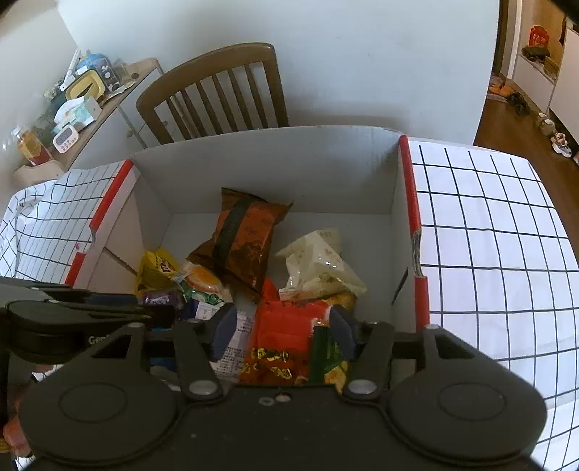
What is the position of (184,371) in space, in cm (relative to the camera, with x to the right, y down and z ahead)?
(-2.6, 3.2, 6.2)

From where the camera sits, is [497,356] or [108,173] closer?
[497,356]

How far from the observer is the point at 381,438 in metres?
0.040

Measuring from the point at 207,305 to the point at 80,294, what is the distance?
109mm

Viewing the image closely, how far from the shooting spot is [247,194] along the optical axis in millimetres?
272

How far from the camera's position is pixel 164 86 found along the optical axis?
64.0cm

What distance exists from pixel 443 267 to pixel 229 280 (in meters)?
0.208

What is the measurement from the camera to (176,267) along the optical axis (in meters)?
0.289

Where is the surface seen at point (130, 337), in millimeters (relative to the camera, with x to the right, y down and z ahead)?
(-52, 31, 77)

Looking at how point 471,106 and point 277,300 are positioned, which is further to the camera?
point 471,106

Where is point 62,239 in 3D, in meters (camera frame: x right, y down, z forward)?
(-0.426, -0.014, 0.386)

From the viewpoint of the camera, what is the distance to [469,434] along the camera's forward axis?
34 millimetres

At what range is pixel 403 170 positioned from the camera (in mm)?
173

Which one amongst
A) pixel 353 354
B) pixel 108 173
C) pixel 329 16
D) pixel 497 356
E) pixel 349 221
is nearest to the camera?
pixel 353 354

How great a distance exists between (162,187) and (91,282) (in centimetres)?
13.8

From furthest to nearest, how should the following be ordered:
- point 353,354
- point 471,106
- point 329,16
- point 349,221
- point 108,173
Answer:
point 471,106
point 329,16
point 108,173
point 349,221
point 353,354

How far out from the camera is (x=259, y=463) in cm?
3.6

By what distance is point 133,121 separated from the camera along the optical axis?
0.731m

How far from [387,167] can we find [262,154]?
11.3 cm

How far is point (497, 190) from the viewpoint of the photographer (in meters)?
0.257

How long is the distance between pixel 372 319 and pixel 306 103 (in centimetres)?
96.2

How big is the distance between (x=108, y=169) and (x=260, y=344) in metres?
0.503

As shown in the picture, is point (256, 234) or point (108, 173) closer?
point (256, 234)
